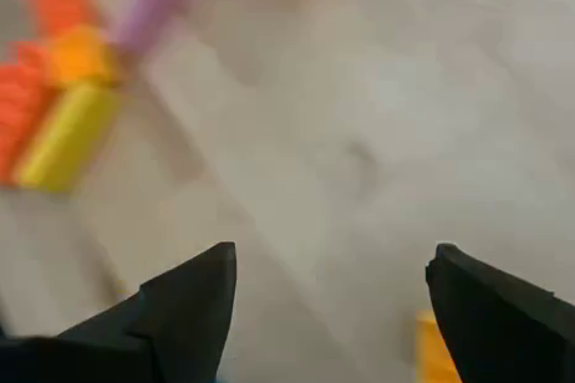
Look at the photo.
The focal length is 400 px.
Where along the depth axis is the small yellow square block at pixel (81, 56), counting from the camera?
Its depth is about 9.7 inches.
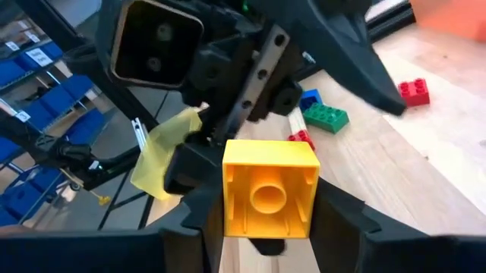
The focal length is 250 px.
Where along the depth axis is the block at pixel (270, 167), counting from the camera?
Its depth is about 3.3 inches.
